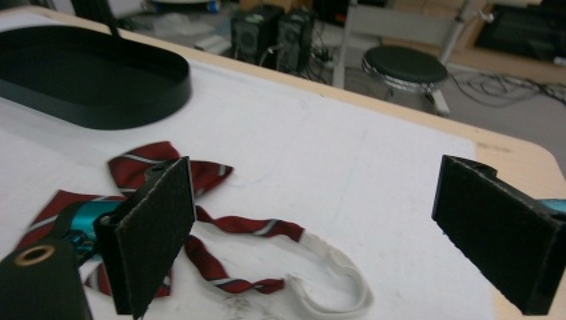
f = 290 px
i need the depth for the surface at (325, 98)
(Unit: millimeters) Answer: 393 millimeters
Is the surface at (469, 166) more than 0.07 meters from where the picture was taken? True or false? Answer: true
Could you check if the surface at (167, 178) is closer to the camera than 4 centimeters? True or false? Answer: false
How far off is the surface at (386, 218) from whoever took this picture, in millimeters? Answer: 250 millimeters
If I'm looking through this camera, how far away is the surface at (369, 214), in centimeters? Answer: 25.2 centimeters
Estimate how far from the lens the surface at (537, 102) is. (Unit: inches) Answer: 74.5 inches
